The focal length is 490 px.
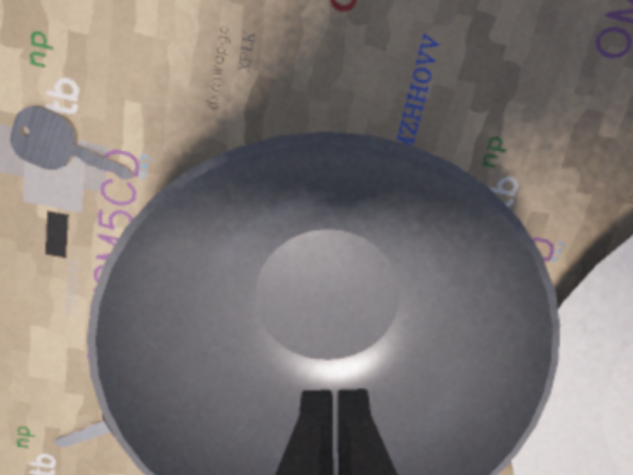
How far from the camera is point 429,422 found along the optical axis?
0.233m

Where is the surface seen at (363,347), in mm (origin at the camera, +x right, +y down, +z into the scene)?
(24, 55, 247)

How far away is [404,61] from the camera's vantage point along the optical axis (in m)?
0.205

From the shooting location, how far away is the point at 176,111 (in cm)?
21.4

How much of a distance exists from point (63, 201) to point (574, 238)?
0.241 m

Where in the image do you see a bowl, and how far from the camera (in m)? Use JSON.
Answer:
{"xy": [321, 312], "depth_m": 0.241}

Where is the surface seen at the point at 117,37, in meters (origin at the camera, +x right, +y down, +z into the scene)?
(-0.082, -0.083, 0.205)

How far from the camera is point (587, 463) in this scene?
0.264 meters

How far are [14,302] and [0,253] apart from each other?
25 mm

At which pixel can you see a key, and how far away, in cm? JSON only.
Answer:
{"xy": [56, 143], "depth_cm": 21.7}

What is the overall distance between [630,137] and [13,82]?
0.272 m

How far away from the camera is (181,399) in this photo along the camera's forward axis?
0.225 m

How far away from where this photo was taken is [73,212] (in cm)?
23.1

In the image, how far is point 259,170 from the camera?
0.634ft

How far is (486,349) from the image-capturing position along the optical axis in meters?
0.218
